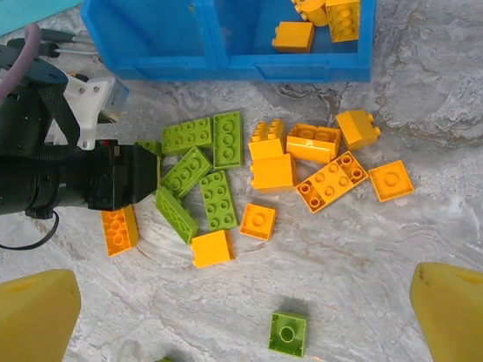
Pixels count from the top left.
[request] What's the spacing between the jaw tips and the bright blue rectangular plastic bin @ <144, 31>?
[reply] 43.3 centimetres
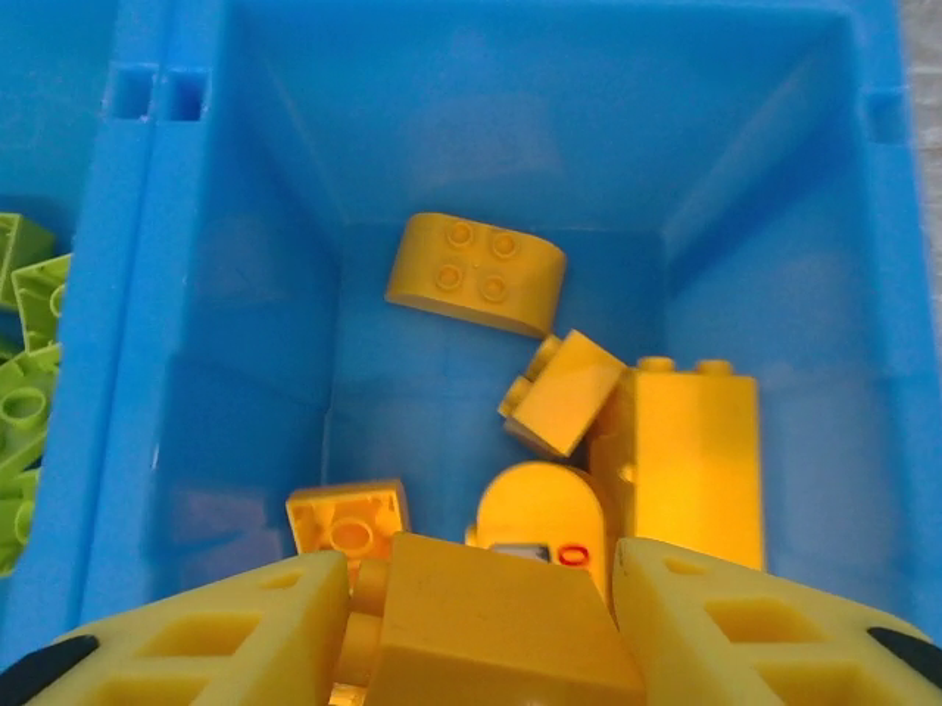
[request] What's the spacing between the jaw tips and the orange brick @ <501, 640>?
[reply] 2.0 centimetres
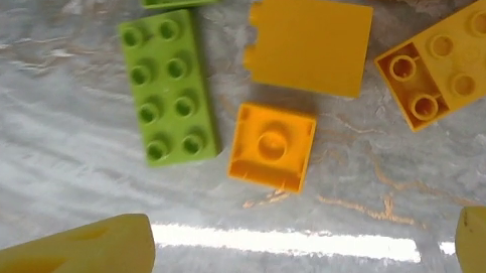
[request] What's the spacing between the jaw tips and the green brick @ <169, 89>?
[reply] 9.6 centimetres
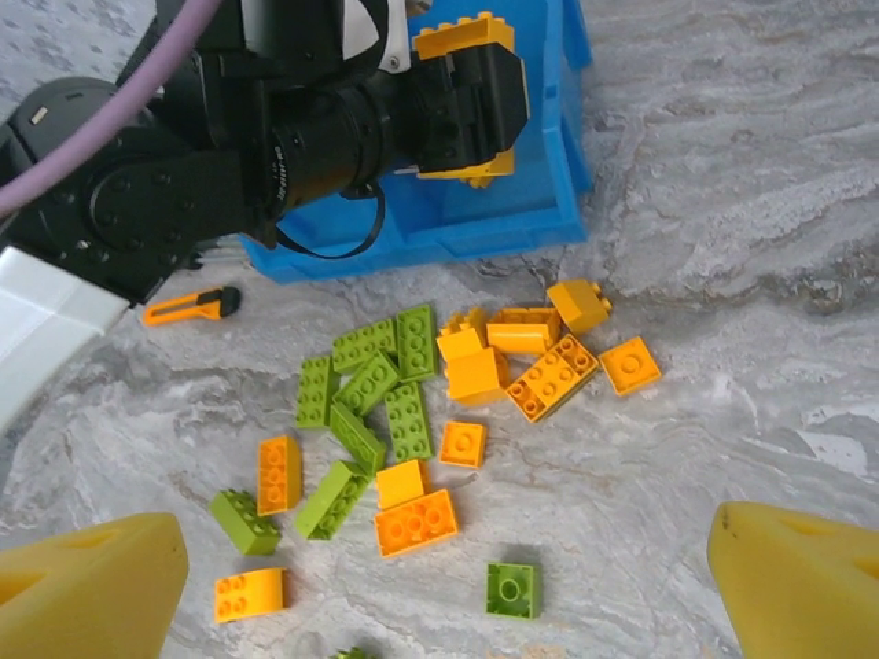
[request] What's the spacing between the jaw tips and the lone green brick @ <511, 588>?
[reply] 29.2 centimetres
